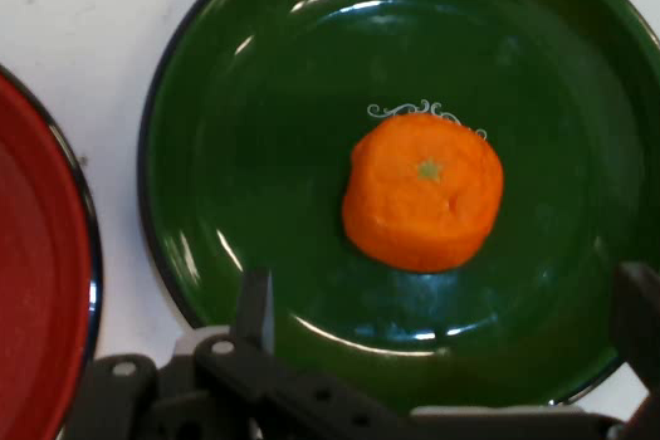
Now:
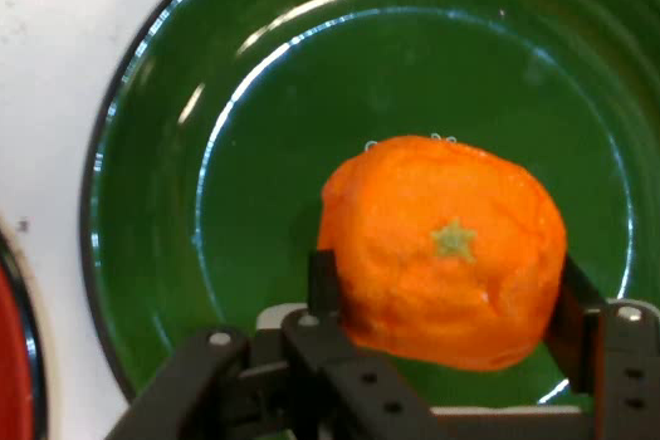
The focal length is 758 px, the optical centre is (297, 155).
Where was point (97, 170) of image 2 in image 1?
[155, 107]
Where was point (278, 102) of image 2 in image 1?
[298, 71]
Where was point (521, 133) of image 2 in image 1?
[493, 102]
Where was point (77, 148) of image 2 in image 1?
[133, 102]
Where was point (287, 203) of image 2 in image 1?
[303, 149]
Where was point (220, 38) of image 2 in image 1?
[254, 17]
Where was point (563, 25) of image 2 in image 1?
[528, 18]
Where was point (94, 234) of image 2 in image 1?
[151, 157]
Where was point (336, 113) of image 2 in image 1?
[345, 81]
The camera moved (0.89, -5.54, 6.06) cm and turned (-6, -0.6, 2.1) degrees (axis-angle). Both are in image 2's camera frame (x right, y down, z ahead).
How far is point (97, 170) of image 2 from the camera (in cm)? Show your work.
Match in image 1: (155, 107)
Lens distortion: small
With the camera's turn undone = (155, 107) rotated by (6, 0.6, -2.1) degrees = (158, 32)
Shift in y = 32 − 170 = -138 px
Pixels from centre = 32 − 155 = -123 px
Depth = (focal length × move down − pixels from centre × move ahead) / shift = (758 × (-5.54) − (-123) × 6.06) / (-138) = (-4199.32 − (-745.38)) / (-138) = -3453.94 / (-138) = 25.0 cm
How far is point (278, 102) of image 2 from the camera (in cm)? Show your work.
Match in image 1: (298, 71)
Lens distortion: small
With the camera's turn undone = (298, 71) rotated by (6, 0.6, -2.1) degrees = (301, -11)
Shift in y = -11 − 102 = -113 px
Pixels from centre = -11 − 155 = -166 px
Depth = (focal length × move down − pixels from centre × move ahead) / shift = (758 × (-5.54) − (-166) × 6.06) / (-113) = (-4199.32 − (-1005.96)) / (-113) = -3193.36 / (-113) = 28.3 cm
